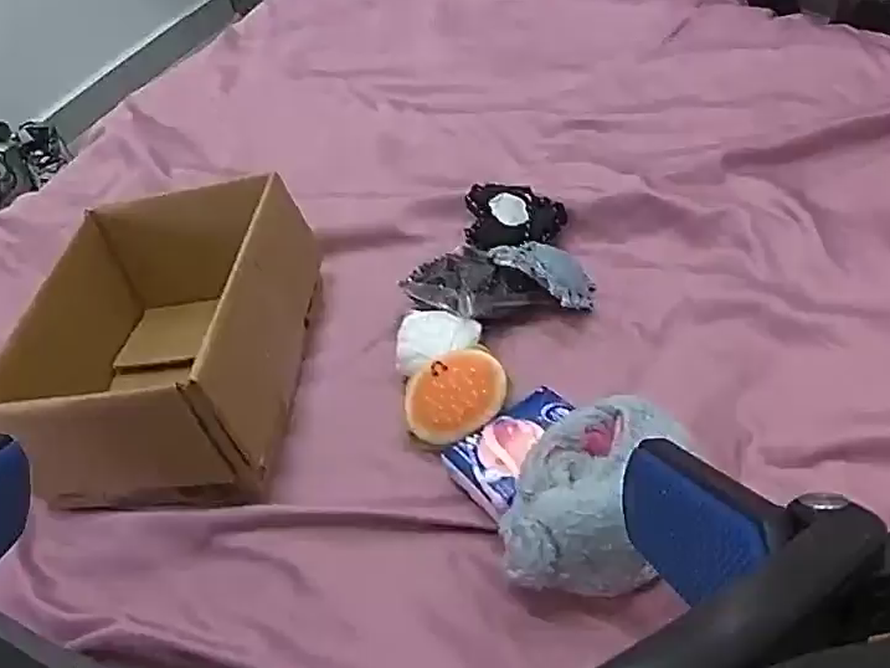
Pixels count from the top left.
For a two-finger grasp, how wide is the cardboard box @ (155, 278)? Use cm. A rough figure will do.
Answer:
Close to 18 cm.
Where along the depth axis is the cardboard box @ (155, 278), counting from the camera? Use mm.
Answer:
About 655 mm from the camera.
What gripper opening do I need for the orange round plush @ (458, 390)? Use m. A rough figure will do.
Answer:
0.06 m wide.
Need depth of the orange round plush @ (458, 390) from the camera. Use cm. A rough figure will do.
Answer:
The depth is 47 cm.
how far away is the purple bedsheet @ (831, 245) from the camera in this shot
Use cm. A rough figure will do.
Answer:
Looks like 50 cm.
